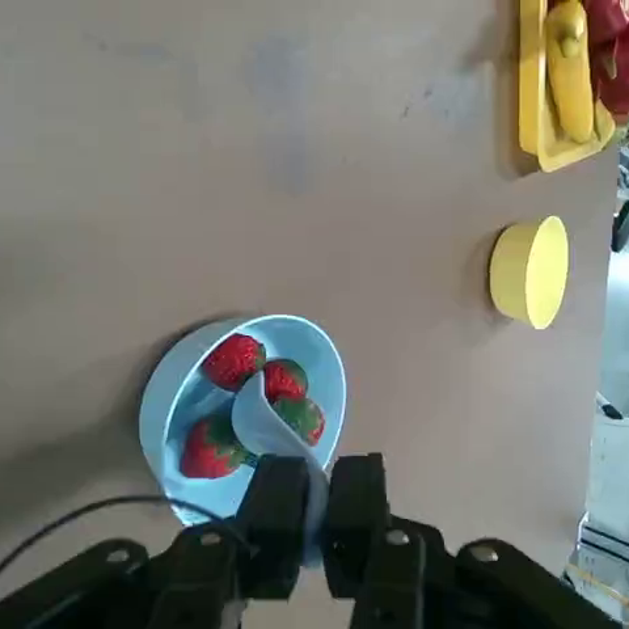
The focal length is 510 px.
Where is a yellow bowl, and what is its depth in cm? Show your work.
Location: (528, 262)
Opposite edges: (528, 222), (528, 323)
Apparent size = 323 − 222 = 101 px
Physical size ≈ 10.1 cm
Depth = focal length × physical size / apparent size = 510 × 10.1 / 101 = 51.0 cm
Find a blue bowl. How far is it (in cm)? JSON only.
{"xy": [164, 416], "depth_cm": 23.4}
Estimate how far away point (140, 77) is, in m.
0.232
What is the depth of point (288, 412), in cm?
27.5
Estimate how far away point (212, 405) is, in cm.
28.4
